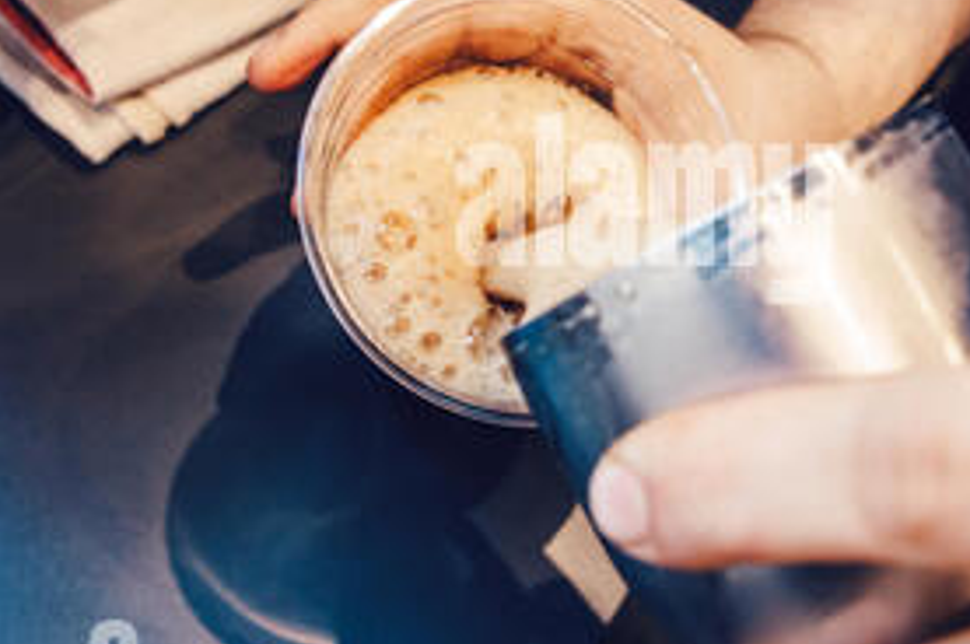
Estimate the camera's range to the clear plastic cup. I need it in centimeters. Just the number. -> 26.1
